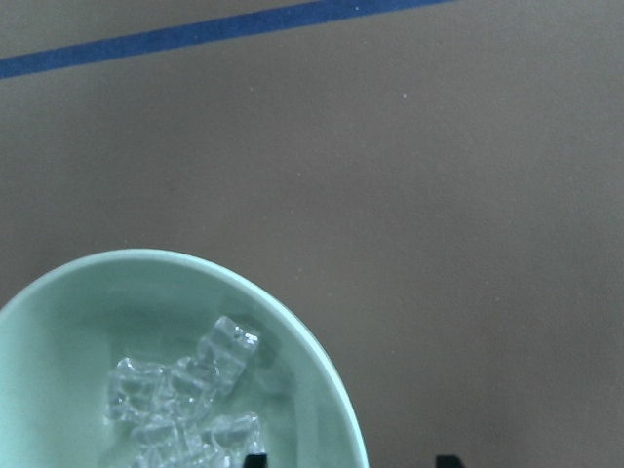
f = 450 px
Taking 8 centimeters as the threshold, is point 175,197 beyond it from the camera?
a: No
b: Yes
b
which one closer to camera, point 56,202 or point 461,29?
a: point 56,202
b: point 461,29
b
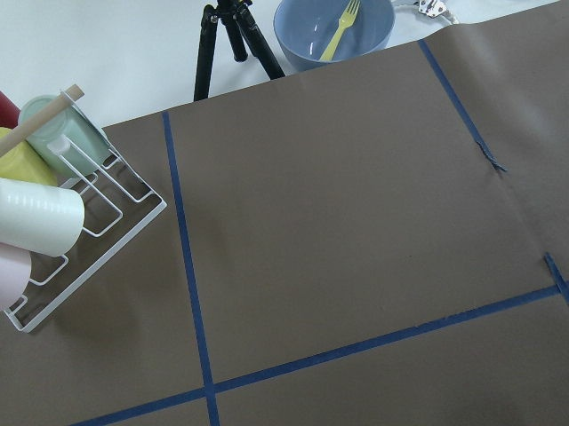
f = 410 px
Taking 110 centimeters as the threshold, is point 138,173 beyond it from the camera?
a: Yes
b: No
b
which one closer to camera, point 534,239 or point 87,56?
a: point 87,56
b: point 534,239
b
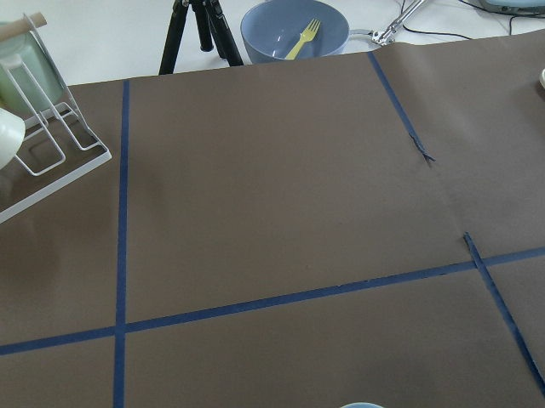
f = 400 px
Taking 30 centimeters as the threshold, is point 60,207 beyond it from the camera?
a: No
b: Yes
b
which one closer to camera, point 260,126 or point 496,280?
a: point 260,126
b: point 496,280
b
